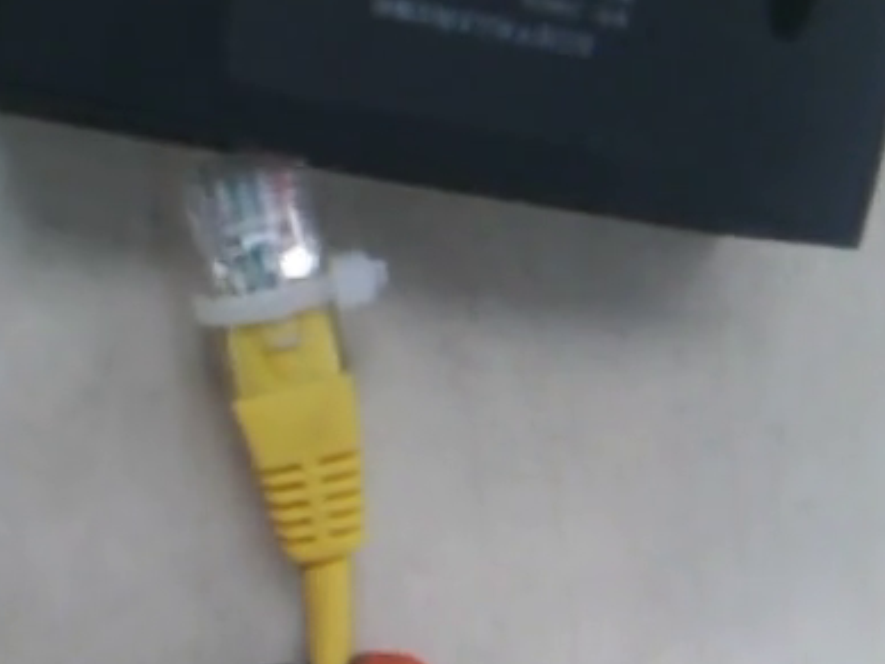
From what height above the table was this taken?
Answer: The camera is at 11.7 centimeters.
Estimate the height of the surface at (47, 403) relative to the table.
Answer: It's 0.0 centimeters up.
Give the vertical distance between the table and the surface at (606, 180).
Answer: It's 2.4 centimeters up.
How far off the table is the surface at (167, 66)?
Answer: It's 2.3 centimeters up.
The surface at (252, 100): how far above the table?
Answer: Its height is 2.4 centimeters.
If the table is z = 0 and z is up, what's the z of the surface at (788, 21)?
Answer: Its height is 2.4 centimeters.
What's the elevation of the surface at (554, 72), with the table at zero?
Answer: Its height is 2.4 centimeters.
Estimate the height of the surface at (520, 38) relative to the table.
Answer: It's 2.4 centimeters up.
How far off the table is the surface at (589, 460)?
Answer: It's 0.0 centimeters up.
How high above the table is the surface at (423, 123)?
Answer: Its height is 2.4 centimeters.
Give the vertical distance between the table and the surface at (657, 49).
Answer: Its height is 2.4 centimeters.
